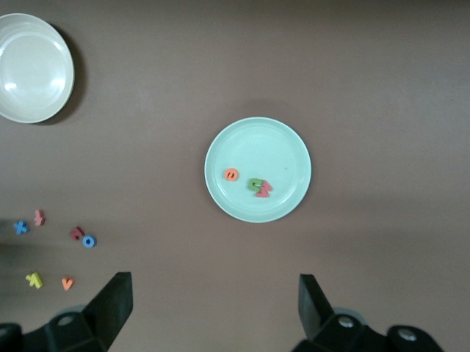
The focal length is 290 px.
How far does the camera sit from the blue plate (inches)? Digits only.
21.4
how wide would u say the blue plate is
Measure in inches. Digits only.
7.8
